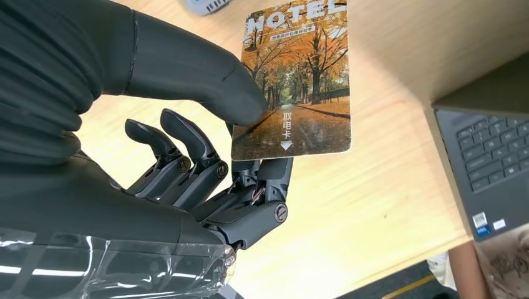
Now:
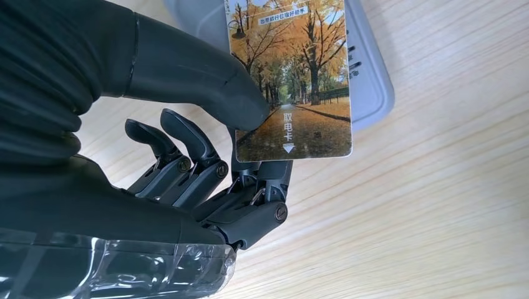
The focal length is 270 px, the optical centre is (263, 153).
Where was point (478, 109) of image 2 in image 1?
out of view
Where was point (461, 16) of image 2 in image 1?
out of view
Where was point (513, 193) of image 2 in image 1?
[367, 35]
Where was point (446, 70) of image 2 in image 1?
out of view
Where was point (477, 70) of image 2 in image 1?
out of view
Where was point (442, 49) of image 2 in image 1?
out of view
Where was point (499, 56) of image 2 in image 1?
out of view
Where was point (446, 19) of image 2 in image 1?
out of view
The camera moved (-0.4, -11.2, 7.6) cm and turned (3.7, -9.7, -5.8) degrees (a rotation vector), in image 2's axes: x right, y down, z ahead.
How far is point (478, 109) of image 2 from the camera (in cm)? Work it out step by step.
Same point in image 1: out of view, so can't triangulate
Depth ≈ 15.3 cm
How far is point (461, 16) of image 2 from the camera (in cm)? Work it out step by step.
Same point in image 1: out of view, so can't triangulate
Depth ≈ 13.8 cm
